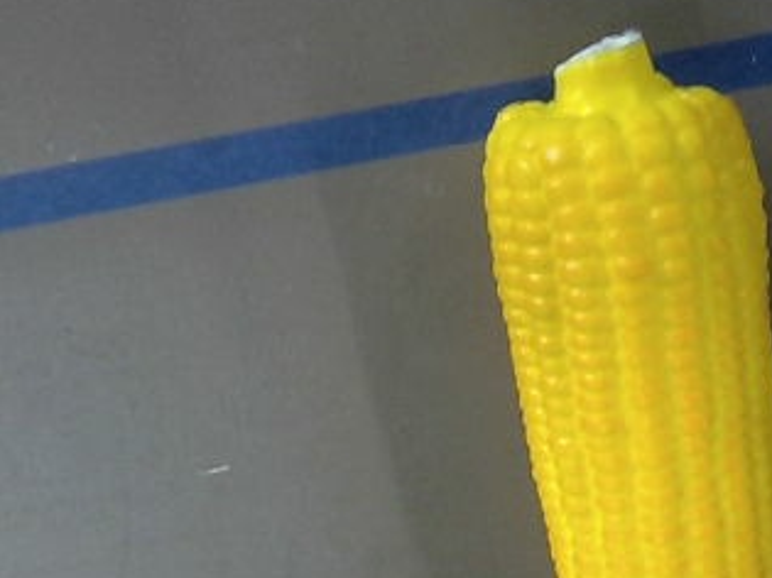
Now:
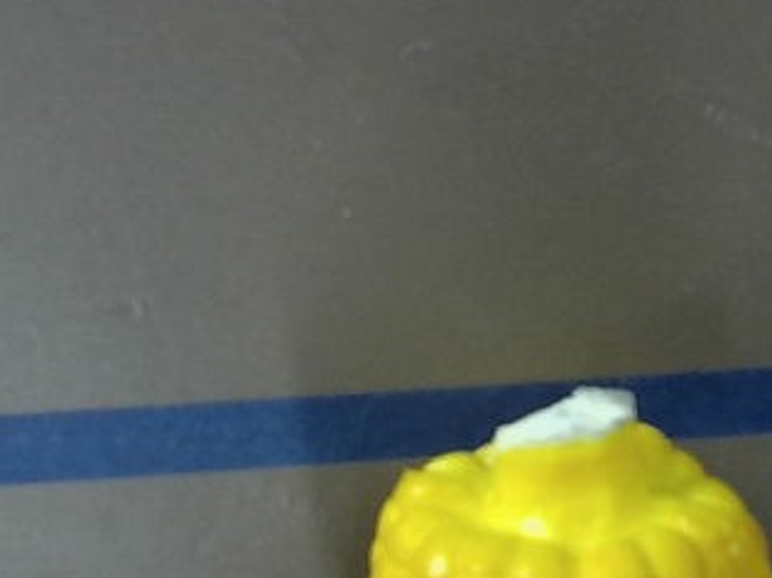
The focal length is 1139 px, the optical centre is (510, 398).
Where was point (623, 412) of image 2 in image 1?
[635, 38]
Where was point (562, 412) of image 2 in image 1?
[595, 45]
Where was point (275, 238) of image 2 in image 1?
out of view
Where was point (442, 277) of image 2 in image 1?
out of view
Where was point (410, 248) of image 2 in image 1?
out of view
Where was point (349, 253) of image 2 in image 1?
out of view
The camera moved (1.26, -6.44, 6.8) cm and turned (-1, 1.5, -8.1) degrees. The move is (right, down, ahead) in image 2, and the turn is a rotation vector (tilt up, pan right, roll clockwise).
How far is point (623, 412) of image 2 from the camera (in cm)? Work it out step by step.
In image 1: (635, 38)
Lens distortion: small
Without the rotation = (635, 38) rotated by (1, -1.5, 8.1) degrees = (657, 36)
Parallax in y = 36 − 412 = -376 px
Pixels from centre = 36 − 398 = -362 px
Depth = (focal length × move down − pixels from centre × move ahead) / parallax = (1139 × (-6.44) − (-362) × 6.8) / (-376) = (-7335.16 − (-2461.6)) / (-376) = -4873.56 / (-376) = 13.0 cm
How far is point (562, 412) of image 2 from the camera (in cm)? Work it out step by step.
In image 1: (595, 45)
Lens distortion: small
Without the rotation = (595, 45) rotated by (1, -1.5, 8.1) degrees = (616, 37)
Parallax in y = 37 − 412 = -375 px
Pixels from centre = 37 − 398 = -361 px
Depth = (focal length × move down − pixels from centre × move ahead) / parallax = (1139 × (-6.44) − (-361) × 6.8) / (-375) = (-7335.16 − (-2454.8)) / (-375) = -4880.36 / (-375) = 13.0 cm
